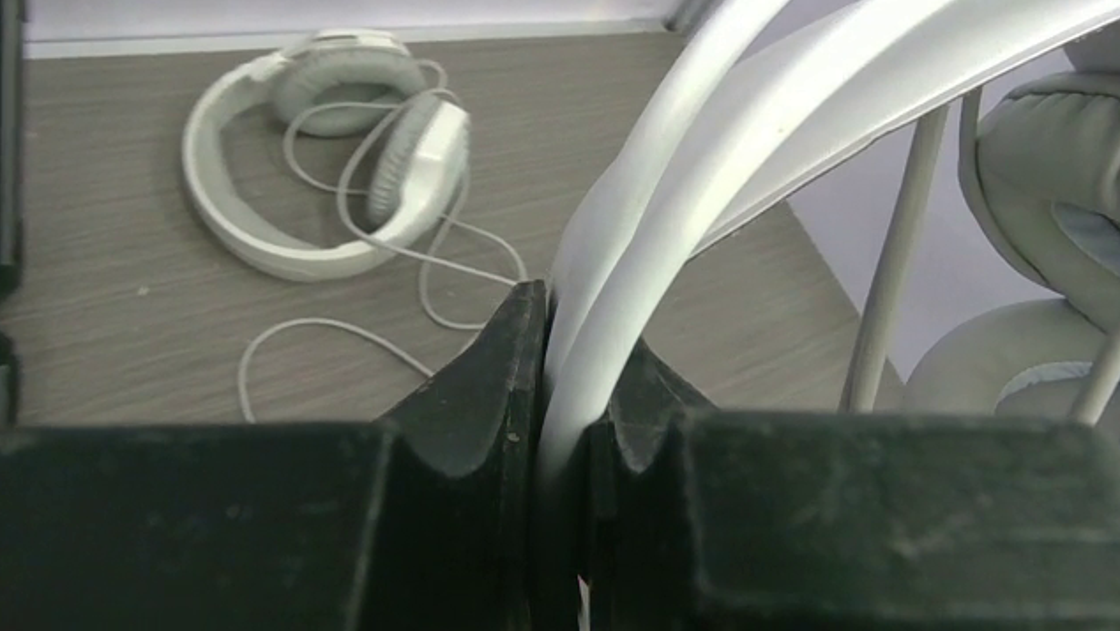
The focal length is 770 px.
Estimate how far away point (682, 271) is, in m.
0.732
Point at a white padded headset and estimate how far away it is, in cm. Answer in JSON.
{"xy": [347, 66], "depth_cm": 57.5}
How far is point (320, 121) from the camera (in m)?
0.604
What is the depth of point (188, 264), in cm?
53.2
